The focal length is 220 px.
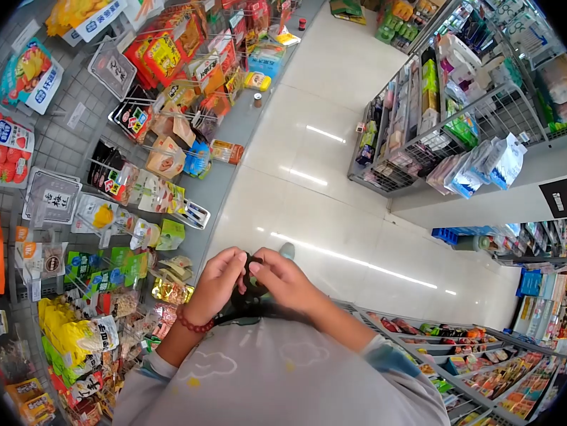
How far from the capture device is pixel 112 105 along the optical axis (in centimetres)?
51.5

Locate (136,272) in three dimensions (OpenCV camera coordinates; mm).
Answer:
(-649, 264, 779)

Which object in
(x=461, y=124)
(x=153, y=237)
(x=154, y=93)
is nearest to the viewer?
(x=461, y=124)

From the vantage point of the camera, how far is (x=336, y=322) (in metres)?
0.330

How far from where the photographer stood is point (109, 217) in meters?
0.633

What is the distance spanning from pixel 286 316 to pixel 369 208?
1.369 meters

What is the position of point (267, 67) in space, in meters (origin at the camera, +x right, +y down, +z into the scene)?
(-0.123, -1.138, 1.430)

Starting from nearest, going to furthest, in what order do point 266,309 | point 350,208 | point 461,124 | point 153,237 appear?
point 266,309, point 461,124, point 153,237, point 350,208

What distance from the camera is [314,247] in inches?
61.15

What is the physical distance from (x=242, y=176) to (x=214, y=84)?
26.59 inches

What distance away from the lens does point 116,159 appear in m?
0.560

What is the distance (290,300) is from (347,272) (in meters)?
1.348

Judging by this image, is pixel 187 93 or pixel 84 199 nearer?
pixel 84 199

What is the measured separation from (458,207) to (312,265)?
1401mm

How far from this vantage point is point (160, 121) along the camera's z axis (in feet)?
2.683

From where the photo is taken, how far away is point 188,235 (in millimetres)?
1315

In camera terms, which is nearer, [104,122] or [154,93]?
[104,122]

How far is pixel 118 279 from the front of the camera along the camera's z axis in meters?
0.616

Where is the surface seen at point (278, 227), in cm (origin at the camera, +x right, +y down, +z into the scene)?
(-3.4, 9.9, 151.4)

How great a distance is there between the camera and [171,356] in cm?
27.5

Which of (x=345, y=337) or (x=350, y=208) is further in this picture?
(x=350, y=208)

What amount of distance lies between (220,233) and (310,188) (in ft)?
2.288

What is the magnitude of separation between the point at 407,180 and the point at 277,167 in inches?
35.83
